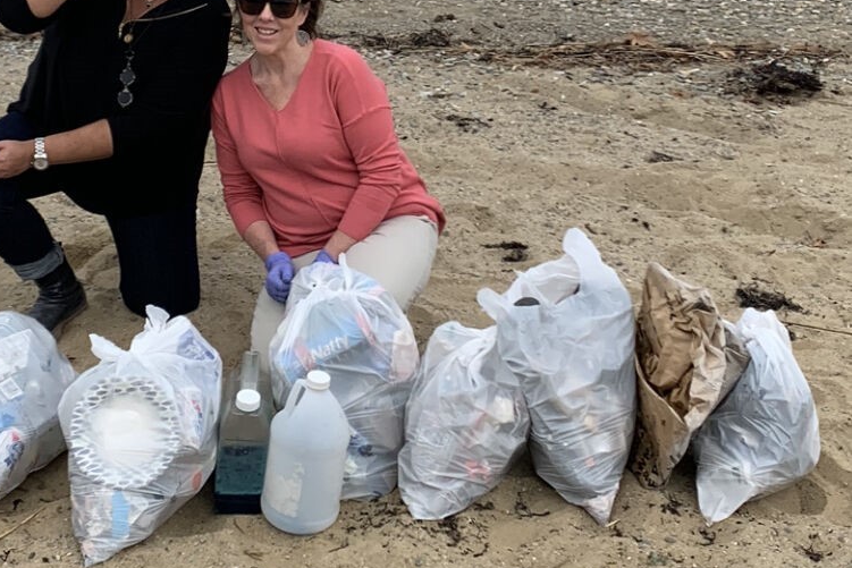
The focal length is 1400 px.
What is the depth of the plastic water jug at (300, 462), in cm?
310.5
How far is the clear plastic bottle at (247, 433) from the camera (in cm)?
328.7
